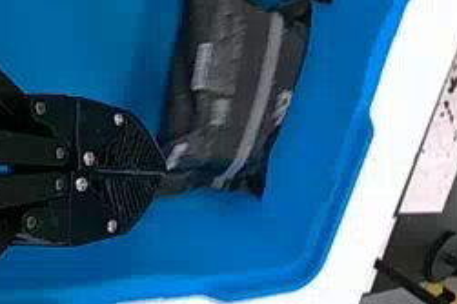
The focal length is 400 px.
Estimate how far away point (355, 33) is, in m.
0.243
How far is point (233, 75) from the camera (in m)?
0.219
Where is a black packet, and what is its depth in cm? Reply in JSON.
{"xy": [239, 57], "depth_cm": 21.7}
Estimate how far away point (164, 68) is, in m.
0.229
